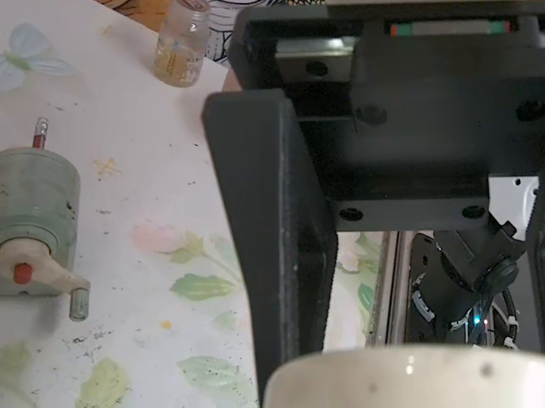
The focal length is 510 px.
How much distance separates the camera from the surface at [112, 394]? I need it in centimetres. 41.7 centimetres.
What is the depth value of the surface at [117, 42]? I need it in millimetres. 717 millimetres.
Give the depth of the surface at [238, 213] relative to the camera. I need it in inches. 4.9 inches.
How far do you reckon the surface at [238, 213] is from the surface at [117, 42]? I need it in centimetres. 64.3 centimetres.
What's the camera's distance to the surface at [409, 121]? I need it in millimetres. 128 millimetres.
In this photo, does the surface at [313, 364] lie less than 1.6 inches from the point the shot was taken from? No.
